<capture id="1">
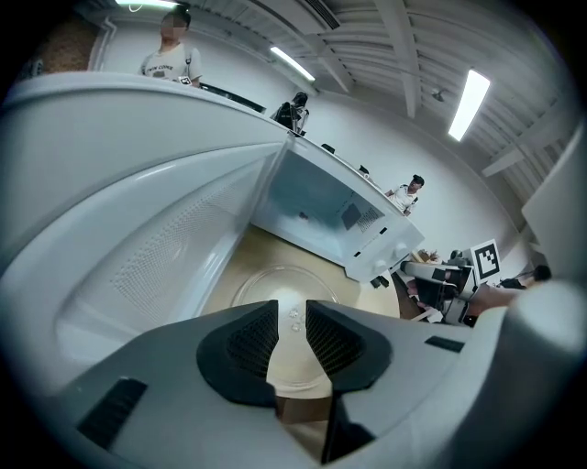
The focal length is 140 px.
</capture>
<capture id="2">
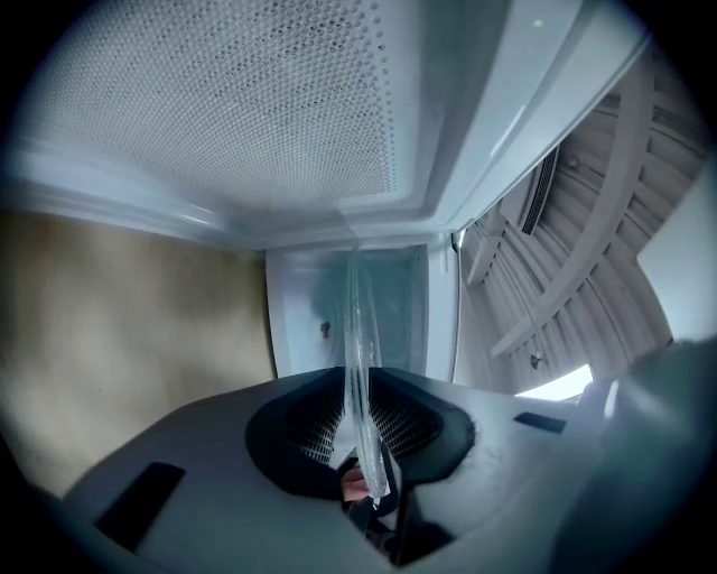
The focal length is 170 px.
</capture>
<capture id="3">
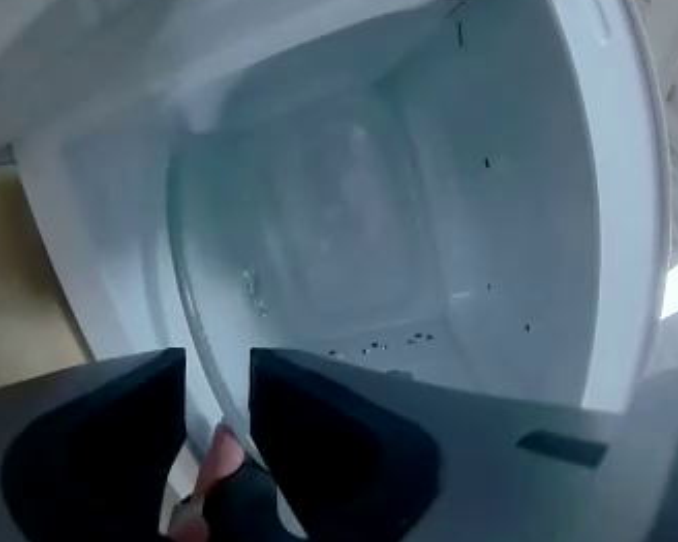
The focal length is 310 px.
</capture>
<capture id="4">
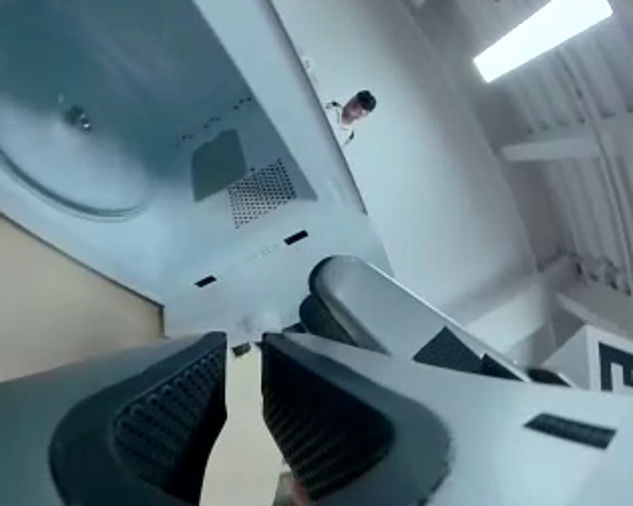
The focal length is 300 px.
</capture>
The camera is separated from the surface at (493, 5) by 1.945 metres.
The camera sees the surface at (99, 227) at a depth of 0.224 metres.
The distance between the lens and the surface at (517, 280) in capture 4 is 3.163 metres.
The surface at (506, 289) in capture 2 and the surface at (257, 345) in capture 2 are 3.520 metres apart.
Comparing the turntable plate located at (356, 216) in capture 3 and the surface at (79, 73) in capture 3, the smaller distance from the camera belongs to the surface at (79, 73) in capture 3.
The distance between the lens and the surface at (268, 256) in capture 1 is 0.338 metres.
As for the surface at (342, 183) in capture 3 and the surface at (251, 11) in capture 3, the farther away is the surface at (342, 183) in capture 3.
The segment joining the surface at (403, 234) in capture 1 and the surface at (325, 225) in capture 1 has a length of 0.271 metres.
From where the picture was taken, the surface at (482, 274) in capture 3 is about 0.298 metres away.
